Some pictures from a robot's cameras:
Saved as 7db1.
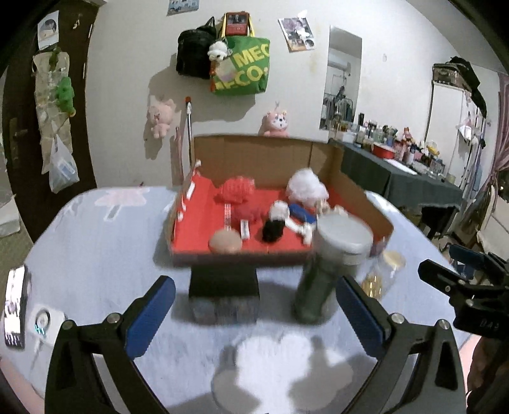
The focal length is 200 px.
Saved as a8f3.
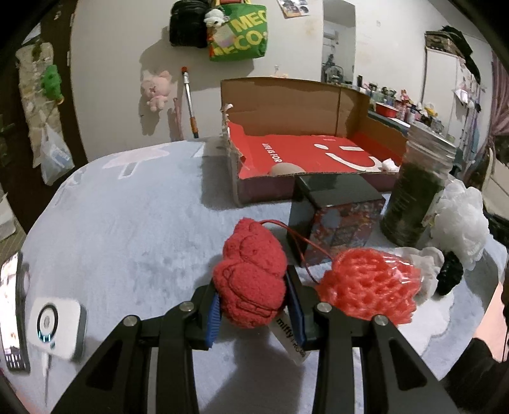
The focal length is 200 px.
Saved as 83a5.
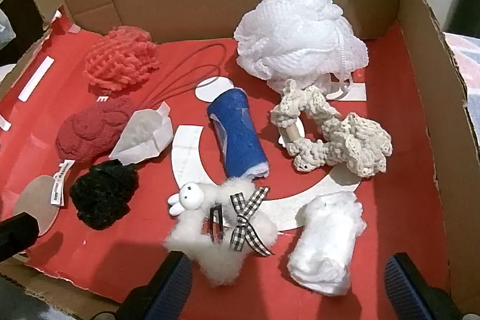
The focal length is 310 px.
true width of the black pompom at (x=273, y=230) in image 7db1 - 4 centimeters
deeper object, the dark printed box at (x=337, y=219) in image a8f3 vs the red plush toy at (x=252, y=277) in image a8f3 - the dark printed box
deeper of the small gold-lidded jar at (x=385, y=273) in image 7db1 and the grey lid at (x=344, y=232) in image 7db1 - the small gold-lidded jar
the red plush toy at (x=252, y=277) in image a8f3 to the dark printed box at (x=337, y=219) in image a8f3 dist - 8 centimeters
